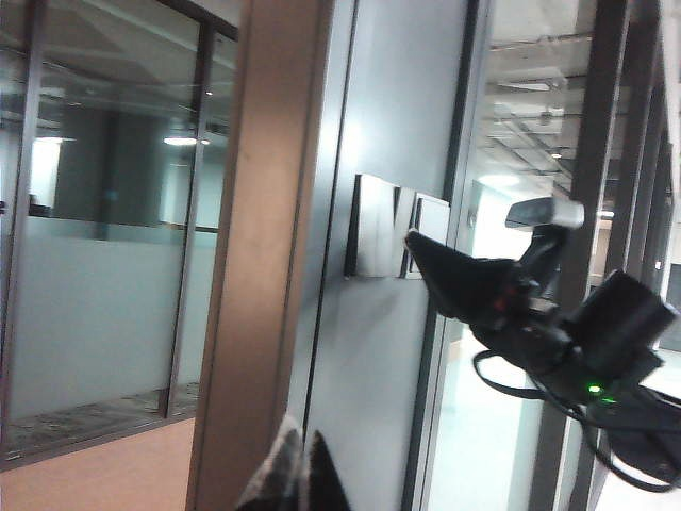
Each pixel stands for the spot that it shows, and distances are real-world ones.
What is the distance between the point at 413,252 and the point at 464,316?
2.48 inches

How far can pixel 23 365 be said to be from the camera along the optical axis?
2.474m

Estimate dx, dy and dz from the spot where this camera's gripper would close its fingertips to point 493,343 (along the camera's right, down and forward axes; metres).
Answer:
(0.121, 0.030, 0.283)

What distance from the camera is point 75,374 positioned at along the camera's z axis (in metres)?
2.687

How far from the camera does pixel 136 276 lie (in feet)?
9.592

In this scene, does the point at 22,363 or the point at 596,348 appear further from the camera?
the point at 22,363

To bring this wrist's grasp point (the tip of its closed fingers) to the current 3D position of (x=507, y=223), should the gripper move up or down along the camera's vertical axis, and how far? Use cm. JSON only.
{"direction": "up", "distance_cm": 6.8}

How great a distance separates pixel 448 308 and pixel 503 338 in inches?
1.85

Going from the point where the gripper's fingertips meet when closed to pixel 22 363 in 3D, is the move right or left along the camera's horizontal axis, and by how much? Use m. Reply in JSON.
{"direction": "left", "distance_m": 1.654}

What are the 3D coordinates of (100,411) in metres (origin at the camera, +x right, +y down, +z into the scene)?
(-1.445, 0.897, 2.818)

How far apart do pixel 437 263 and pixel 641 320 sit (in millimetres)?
162

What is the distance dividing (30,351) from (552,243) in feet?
9.258

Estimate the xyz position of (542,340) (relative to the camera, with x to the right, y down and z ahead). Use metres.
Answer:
(0.149, 0.064, 0.375)

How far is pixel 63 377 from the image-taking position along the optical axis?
8.647 feet

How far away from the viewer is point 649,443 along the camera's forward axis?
370 mm

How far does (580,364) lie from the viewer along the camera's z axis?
1.273 feet

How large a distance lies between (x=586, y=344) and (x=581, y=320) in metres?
0.022

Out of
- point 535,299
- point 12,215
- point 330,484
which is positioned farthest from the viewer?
point 12,215

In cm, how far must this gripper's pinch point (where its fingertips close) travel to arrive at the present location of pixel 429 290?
30.7

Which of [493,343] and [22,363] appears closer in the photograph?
[493,343]

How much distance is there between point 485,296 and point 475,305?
1.0 centimetres

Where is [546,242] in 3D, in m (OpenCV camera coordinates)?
(0.159, -0.012, 0.390)

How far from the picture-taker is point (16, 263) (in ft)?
7.930

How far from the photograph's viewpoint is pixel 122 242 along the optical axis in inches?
111.68

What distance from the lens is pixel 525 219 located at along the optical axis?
1.327 ft

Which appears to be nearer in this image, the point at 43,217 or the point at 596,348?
the point at 596,348

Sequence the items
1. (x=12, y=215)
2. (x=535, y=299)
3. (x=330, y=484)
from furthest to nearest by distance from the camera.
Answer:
(x=12, y=215)
(x=535, y=299)
(x=330, y=484)
